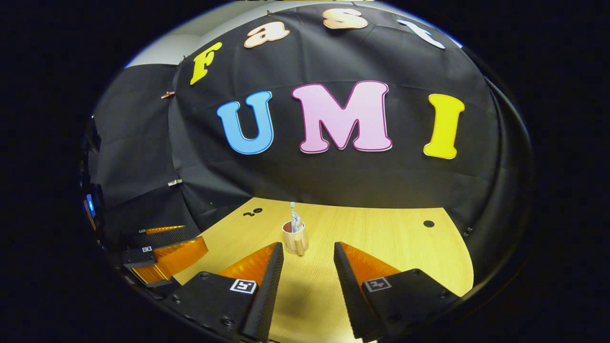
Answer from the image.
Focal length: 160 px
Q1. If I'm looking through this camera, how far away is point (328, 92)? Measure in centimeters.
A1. 48.3 centimeters

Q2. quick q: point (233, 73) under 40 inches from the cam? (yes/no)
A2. yes

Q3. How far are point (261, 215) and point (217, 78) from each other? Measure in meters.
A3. 0.865 meters

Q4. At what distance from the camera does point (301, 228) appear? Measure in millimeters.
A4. 459 millimeters

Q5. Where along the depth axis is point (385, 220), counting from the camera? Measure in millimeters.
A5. 584 millimeters

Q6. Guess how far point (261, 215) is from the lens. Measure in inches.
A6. 29.9 inches

